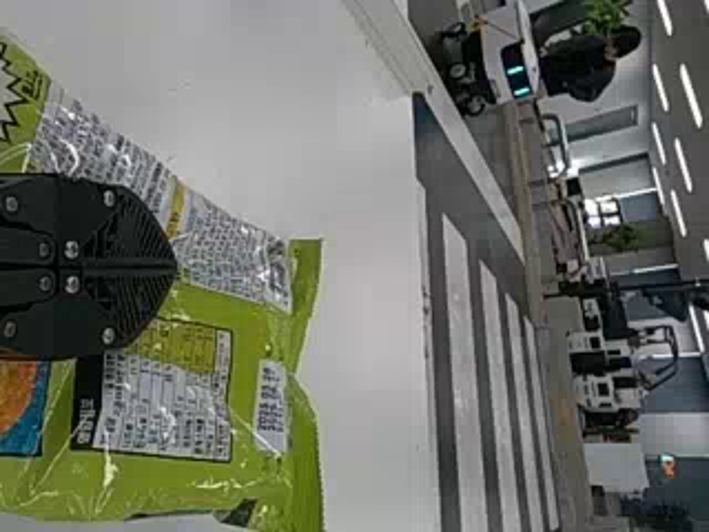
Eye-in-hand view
Ranking pixel (342, 258) and pixel (313, 256) by distance from the camera, which comes out farther? Tell me briefly. Answer: Of pixel (342, 258) and pixel (313, 256), the camera is farther from pixel (342, 258).
Ranking pixel (601, 488) and pixel (260, 224) by distance from the camera, which comes out farther? Tell me briefly. Answer: Of pixel (601, 488) and pixel (260, 224), the camera is farther from pixel (601, 488).
Ranking pixel (610, 224) and pixel (559, 484) by distance from the camera, which comes out farther? Tell me briefly. Answer: Of pixel (610, 224) and pixel (559, 484), the camera is farther from pixel (610, 224).
Estimate depth: pixel (548, 69). Report lengths in meters. Tell me briefly. Answer: From the lens, pixel (548, 69) is about 4.54 m away.
Based on this photo, what's the distance between pixel (601, 488) and pixel (548, 69), in meters? Tell me briefly. Answer: Going straight from pixel (601, 488) to pixel (548, 69) covers 6.55 m.
Taking depth into account, what's the distance between pixel (610, 224) and pixel (313, 256), in meters? Tell me briefly. Answer: Measured point to point, pixel (610, 224) and pixel (313, 256) are 15.04 m apart.
How far off is pixel (342, 258) from pixel (559, 484), in meters? Tell me briefly. Answer: The 3D distance between pixel (559, 484) and pixel (342, 258) comes to 6.36 m.
